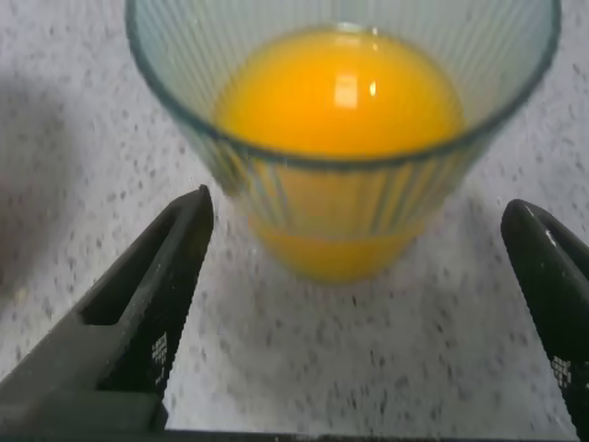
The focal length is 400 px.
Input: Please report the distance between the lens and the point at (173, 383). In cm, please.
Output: approx. 15.5 cm
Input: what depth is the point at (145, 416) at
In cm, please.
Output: approx. 6.2 cm
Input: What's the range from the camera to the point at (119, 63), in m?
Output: approx. 0.221 m
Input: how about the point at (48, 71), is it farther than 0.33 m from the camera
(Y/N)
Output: N
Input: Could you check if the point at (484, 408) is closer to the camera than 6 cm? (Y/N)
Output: N
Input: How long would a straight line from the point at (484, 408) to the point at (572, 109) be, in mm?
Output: approx. 150 mm
